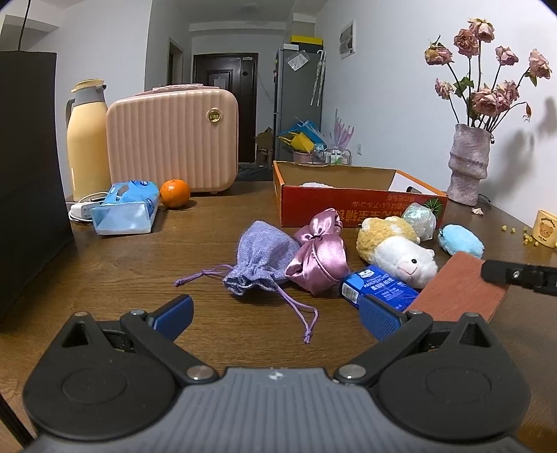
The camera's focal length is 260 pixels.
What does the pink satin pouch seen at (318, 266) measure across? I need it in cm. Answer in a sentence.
The physical width of the pink satin pouch seen at (318, 266) comes out to 6.6 cm.
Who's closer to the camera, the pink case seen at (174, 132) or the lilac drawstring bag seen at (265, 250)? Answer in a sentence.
For the pink case seen at (174, 132) versus the lilac drawstring bag seen at (265, 250), closer to the camera is the lilac drawstring bag.
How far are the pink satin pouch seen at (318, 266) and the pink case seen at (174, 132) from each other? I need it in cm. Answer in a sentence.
As the crow flies, the pink satin pouch seen at (318, 266) to the pink case seen at (174, 132) is 41.9 cm.
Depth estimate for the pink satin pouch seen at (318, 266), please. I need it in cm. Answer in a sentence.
The pink satin pouch seen at (318, 266) is at a depth of 25.2 cm.
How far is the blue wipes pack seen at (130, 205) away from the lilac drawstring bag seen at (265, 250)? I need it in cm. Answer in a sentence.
The vector from the blue wipes pack seen at (130, 205) to the lilac drawstring bag seen at (265, 250) has a length of 23.9 cm.
